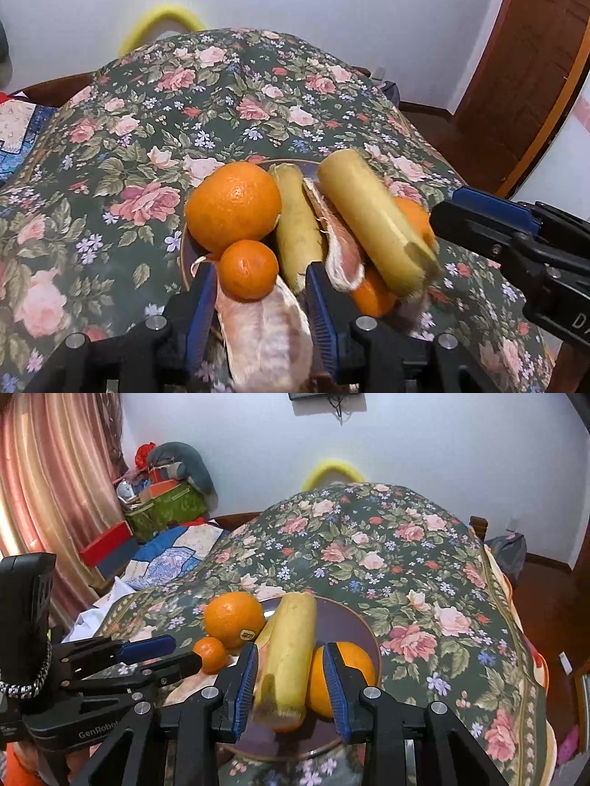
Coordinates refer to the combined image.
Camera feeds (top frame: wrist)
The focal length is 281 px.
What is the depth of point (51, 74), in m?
1.02
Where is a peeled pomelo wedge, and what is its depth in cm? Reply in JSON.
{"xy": [338, 242], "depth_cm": 15.9}
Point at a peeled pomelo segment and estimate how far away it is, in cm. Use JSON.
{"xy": [266, 347], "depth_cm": 13.3}
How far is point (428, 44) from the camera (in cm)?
141.0
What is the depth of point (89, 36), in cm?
97.0
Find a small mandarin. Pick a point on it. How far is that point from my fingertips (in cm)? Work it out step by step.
Where the fingertips would meet: at (262, 273), depth ≈ 13.1 cm
Small mandarin: at (249, 270), depth ≈ 14.8 cm
Ahead = object depth - fingertip depth = 14.8 - 13.1 = 1.7 cm
Right of the fingertips ≈ -0.7 cm
Down from the fingertips ≈ 0.3 cm
Distance = √(ahead² + right² + down²) = √(1.7² + (-0.7)² + 0.3²) = 1.9 cm
